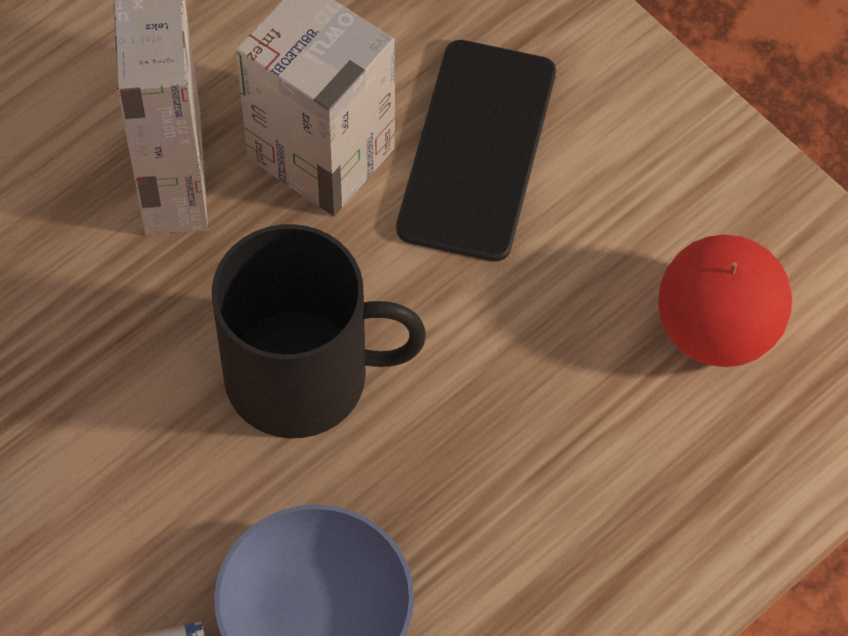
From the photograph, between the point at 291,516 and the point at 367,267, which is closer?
the point at 291,516

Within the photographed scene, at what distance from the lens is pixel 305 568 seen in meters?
1.436

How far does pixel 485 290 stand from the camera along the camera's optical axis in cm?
152.5

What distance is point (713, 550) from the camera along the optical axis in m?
1.448

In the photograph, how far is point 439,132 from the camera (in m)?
1.568

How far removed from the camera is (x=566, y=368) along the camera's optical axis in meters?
1.501

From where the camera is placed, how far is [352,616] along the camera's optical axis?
4.668 feet

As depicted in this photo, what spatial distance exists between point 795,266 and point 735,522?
0.182 m

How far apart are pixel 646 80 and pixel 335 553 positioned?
393mm

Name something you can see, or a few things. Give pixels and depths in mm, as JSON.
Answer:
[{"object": "box", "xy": [161, 113], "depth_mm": 1410}]

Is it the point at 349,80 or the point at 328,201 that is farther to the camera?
the point at 328,201

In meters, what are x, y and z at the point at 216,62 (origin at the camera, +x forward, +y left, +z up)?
(1.599, 0.138, 0.170)

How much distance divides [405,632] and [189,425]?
198 mm

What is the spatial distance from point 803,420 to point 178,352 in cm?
39.0

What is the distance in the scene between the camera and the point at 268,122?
1.500m

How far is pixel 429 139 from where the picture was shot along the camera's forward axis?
1565 millimetres

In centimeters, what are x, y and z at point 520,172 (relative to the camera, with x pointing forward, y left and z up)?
(155.5, -6.2, 9.4)
